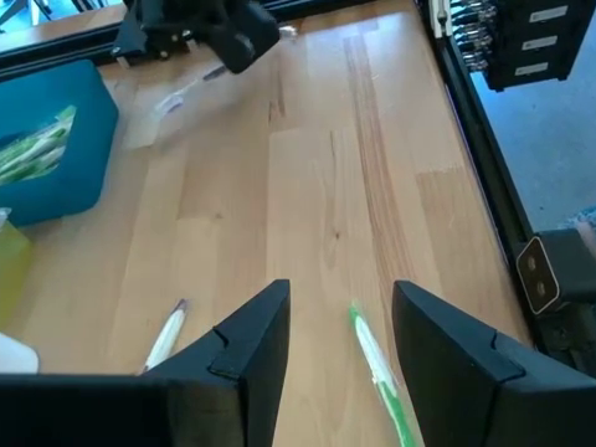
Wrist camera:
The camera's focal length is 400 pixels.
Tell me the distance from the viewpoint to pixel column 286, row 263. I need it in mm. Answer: About 350 millimetres from the camera.
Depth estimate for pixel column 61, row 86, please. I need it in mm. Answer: About 500 millimetres.
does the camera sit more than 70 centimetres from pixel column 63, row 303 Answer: no
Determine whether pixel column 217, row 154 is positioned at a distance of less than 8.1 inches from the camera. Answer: no
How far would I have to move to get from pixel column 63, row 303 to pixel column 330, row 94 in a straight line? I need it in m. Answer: Approximately 0.349 metres.
